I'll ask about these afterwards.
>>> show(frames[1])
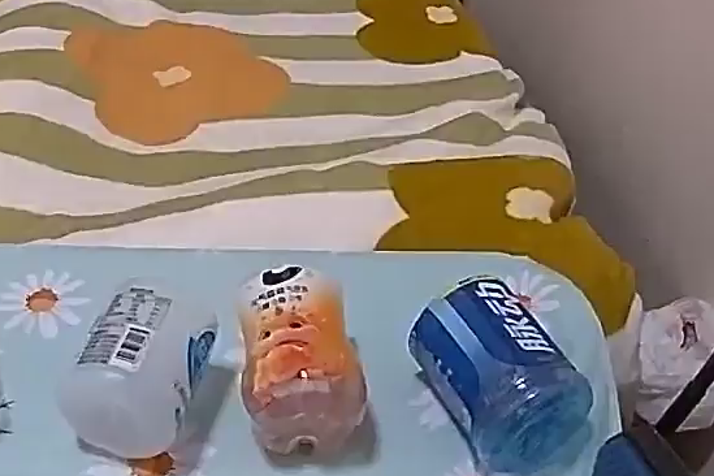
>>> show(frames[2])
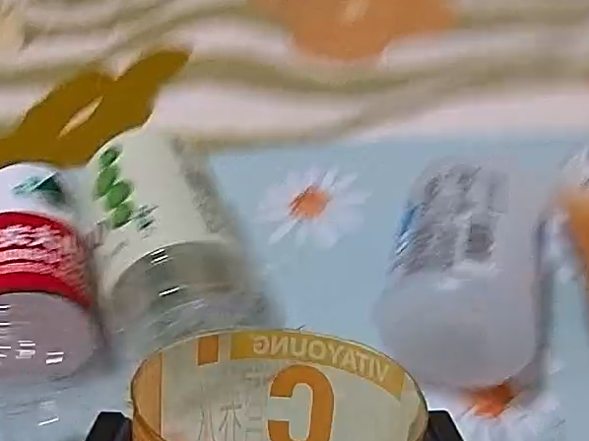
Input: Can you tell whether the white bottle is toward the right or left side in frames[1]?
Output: left
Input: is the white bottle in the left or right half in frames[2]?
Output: right
